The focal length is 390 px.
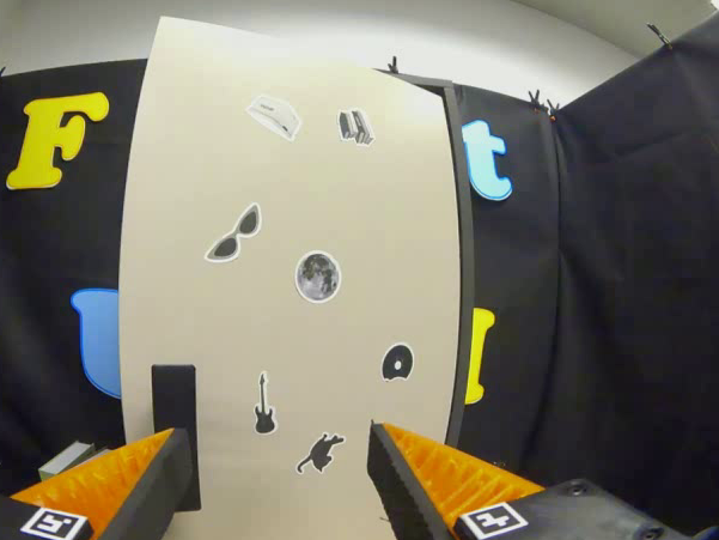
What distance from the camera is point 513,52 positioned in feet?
4.099

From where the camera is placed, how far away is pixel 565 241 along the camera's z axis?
3.731 ft

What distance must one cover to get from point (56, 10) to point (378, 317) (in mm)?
1217

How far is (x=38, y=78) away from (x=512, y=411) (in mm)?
1622

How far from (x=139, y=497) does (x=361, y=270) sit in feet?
1.005

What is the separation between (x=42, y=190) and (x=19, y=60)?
0.522m

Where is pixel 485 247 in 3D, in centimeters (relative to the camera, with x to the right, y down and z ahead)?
(35.8, -6.9, 104.6)

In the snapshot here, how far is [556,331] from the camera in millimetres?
1143

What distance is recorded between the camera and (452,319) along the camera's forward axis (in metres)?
0.429

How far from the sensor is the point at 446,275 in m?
0.428

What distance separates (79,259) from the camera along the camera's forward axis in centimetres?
54.3

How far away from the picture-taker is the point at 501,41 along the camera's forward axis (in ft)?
4.041

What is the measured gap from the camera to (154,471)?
99mm

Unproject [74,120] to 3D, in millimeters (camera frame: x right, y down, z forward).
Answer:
(-540, -339, 544)

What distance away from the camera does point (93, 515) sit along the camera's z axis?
65 mm

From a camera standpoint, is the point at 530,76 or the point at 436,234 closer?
the point at 436,234

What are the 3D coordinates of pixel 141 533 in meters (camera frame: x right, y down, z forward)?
(-0.055, 0.088, 0.072)

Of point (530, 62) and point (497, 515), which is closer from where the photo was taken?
point (497, 515)

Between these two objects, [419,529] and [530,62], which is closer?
[419,529]

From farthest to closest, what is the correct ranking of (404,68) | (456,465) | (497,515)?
1. (404,68)
2. (456,465)
3. (497,515)

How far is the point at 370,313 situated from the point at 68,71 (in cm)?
81.2

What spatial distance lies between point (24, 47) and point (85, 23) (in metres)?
0.188

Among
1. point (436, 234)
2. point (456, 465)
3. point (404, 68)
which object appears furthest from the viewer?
point (404, 68)
